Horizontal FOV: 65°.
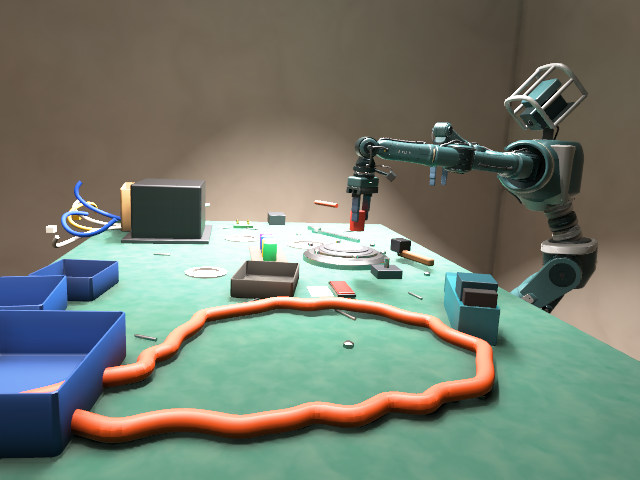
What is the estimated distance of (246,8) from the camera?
11.417 ft

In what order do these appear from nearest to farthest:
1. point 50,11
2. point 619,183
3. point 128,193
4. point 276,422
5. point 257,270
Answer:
point 276,422
point 257,270
point 128,193
point 619,183
point 50,11

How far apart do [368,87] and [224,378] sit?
10.661 ft

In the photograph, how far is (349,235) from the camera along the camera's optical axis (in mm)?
2273

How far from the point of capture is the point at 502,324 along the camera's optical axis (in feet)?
3.808

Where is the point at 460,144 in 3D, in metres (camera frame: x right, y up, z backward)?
(0.427, 0.290, -1.516)

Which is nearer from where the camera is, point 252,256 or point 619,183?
point 252,256

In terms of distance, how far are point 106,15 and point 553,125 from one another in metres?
2.960

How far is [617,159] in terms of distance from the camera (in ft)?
9.390

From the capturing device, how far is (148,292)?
1275 mm

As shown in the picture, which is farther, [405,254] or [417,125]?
[417,125]

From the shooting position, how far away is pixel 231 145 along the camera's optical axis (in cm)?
363.3

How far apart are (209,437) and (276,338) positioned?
36.1 centimetres

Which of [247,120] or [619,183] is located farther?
[247,120]

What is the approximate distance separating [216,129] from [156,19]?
2.684 feet

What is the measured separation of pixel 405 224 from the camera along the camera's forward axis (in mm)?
3979

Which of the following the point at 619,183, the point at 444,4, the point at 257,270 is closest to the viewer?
the point at 257,270

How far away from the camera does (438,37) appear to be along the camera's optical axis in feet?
12.303

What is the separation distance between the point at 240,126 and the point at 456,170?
2.403 meters

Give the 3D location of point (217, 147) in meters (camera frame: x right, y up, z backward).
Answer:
(-0.743, 0.670, -3.619)

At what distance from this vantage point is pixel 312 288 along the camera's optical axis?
1376 millimetres

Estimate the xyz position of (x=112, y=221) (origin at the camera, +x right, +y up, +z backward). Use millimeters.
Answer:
(-801, 71, -1928)

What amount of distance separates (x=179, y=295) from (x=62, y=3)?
295.3 centimetres
